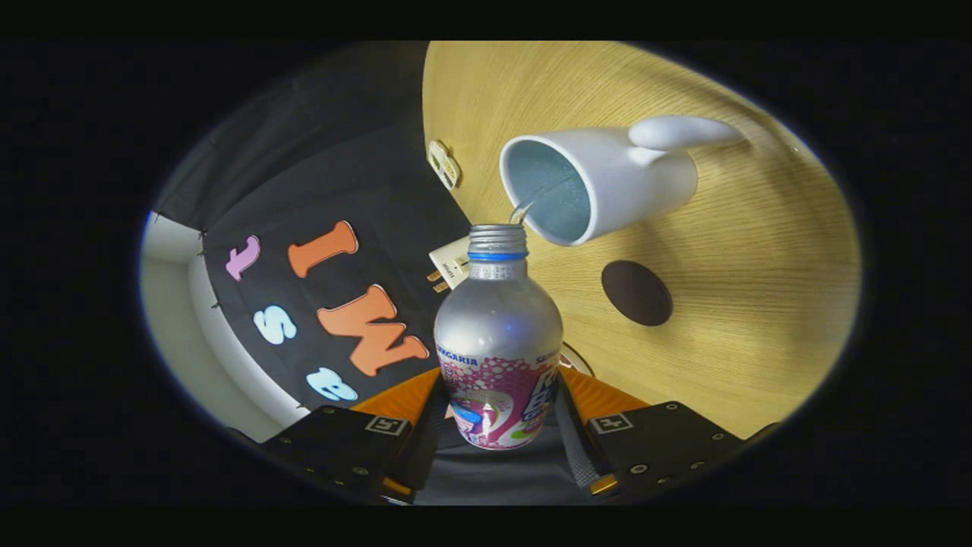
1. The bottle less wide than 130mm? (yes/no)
Yes.
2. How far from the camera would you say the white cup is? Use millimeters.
Roughly 70mm.
